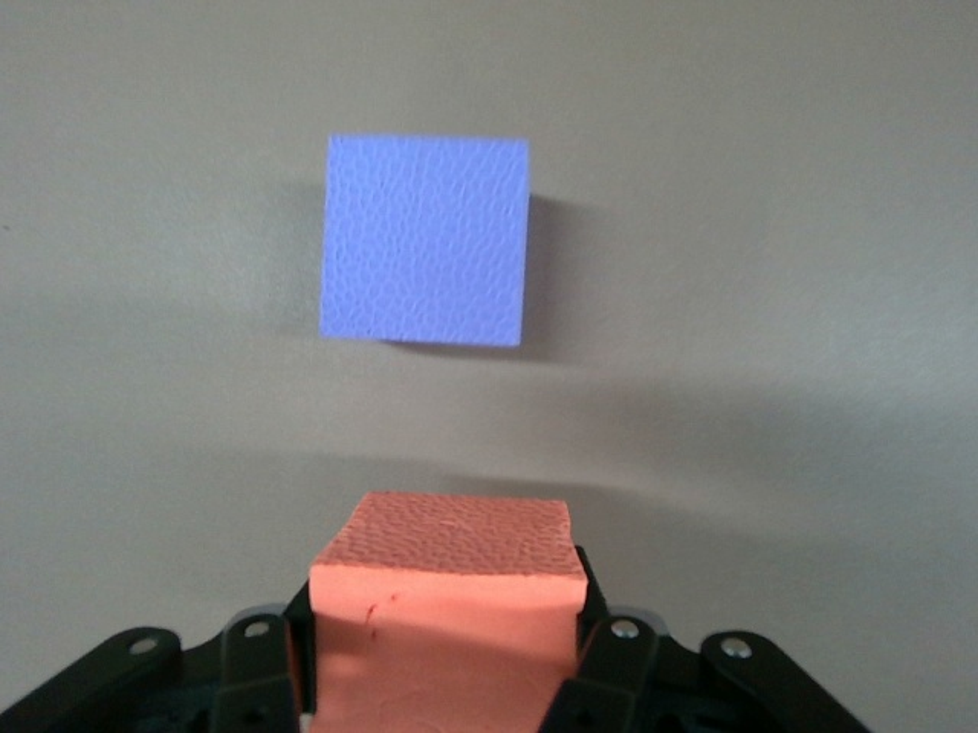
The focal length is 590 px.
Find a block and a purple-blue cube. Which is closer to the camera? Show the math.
Block: at (446, 596), depth ≈ 12.4 cm
Purple-blue cube: at (425, 213), depth ≈ 17.2 cm
Comparison: 12.4 < 17.2
Closer to the camera: block
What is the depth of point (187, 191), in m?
0.24
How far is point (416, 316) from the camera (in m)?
0.17
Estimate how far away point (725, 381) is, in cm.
22.7
